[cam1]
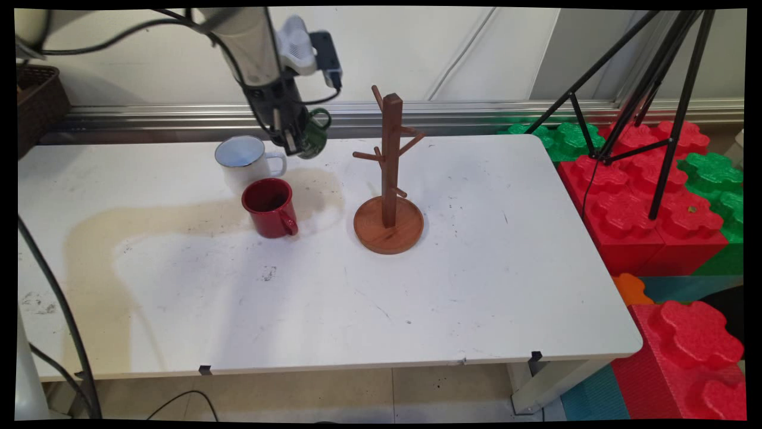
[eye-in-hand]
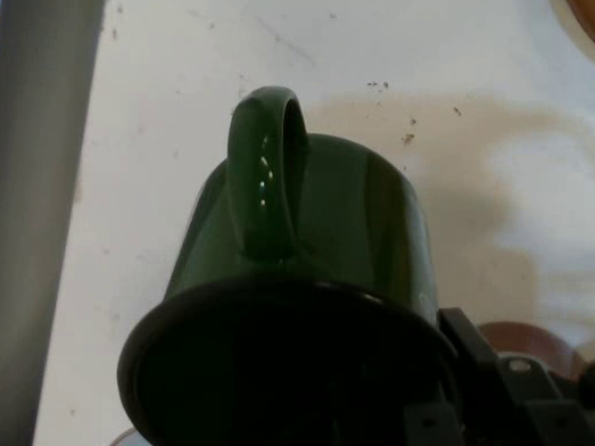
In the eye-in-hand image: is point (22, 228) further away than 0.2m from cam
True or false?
True
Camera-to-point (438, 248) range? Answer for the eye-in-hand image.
Looks like 0.370m.
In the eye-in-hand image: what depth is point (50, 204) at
I'd say 0.446m.
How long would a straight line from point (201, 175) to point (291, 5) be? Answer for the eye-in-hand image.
Straight line: 0.111m.
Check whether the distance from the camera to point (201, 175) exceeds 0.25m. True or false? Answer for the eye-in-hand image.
True
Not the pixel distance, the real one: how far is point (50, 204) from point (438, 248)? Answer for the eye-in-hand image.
It comes to 0.247m.
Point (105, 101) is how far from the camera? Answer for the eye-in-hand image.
Close to 0.425m.
